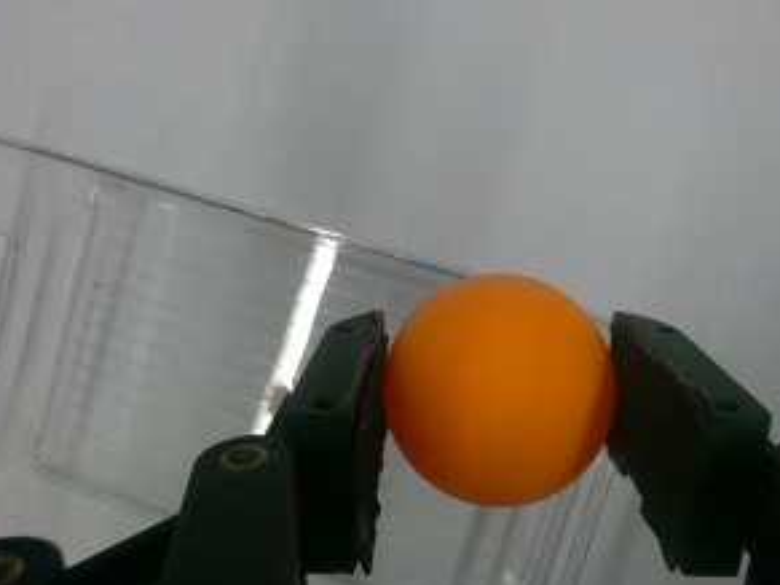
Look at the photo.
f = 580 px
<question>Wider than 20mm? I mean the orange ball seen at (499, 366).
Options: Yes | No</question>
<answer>Yes</answer>
